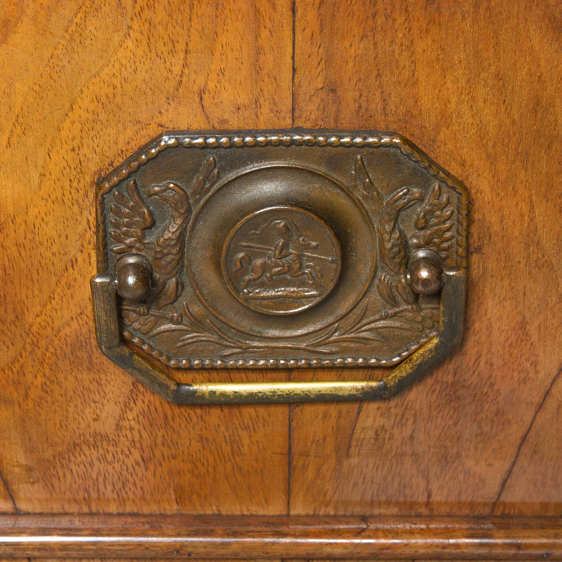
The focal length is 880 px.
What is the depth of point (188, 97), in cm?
20.5
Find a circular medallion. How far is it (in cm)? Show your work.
Position in the image: (313, 225)
Edge pixels: (185, 257), (374, 244)
Apparent span = √((374 - 185)² + (257 - 244)²) = 189 px
True span ≈ 4.6 cm
Distance = focal length × true span / apparent span = 880 × 4.6 / 189 = 21.4 cm
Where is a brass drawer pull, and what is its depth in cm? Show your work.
Position in the image: (280, 260)
Edge pixels: (100, 266), (465, 257)
Apparent span = √((465 - 100)² + (266 - 257)²) = 365 px
True span ≈ 8.8 cm
Distance = focal length × true span / apparent span = 880 × 8.8 / 365 = 21.2 cm
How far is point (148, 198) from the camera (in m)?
0.209
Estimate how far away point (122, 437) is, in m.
0.231
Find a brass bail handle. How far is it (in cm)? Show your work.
Position in the image: (276, 392)
Edge pixels: (99, 344), (459, 339)
Apparent span = √((459 - 99)² + (344 - 339)²) = 360 px
True span ≈ 8.9 cm
Distance = focal length × true span / apparent span = 880 × 8.9 / 360 = 21.8 cm
